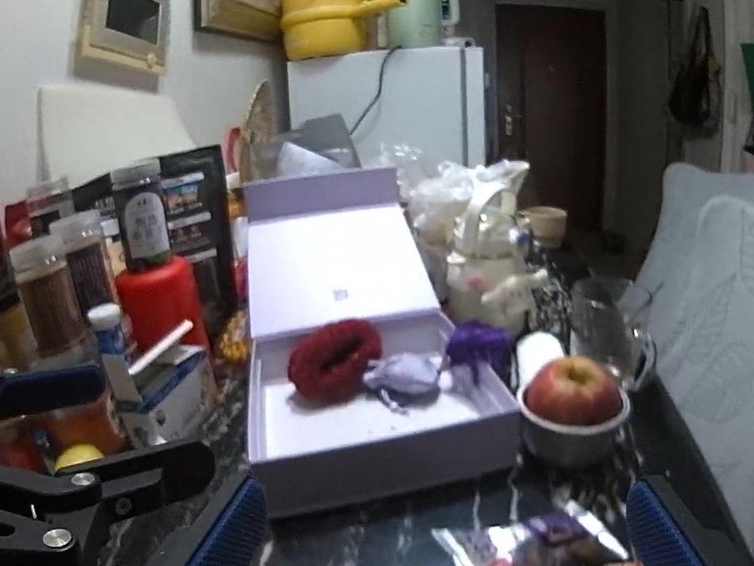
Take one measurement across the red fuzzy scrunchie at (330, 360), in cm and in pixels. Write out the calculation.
Physical span ≈ 10.7 cm
Edges: (296, 388), (380, 335)
Span in pixels = √((380 − 296)² + (388 − 335)²) = 99 px
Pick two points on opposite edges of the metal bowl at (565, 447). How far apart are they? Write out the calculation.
Physical span ≈ 8.2 cm
Edges: (522, 429), (620, 429)
Span in pixels = 620 − 522 = 98 px
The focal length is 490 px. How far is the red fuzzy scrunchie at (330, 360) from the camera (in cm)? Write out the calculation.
Depth = focal length × physical span ÷ span in pixels = 490 × 10.7 ÷ 99 = 53.0 cm
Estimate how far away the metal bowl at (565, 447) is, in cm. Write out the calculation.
Depth = focal length × physical span ÷ span in pixels = 490 × 8.2 ÷ 98 = 41.0 cm
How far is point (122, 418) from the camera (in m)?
0.396
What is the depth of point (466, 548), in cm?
28.5
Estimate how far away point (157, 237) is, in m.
0.457
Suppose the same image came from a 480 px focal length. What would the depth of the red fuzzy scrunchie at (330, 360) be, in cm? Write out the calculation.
Depth = focal length × physical span ÷ span in pixels = 480 × 10.7 ÷ 99 = 51.9 cm
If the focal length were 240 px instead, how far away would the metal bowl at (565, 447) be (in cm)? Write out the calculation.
Depth = focal length × physical span ÷ span in pixels = 240 × 8.2 ÷ 98 = 20.1 cm
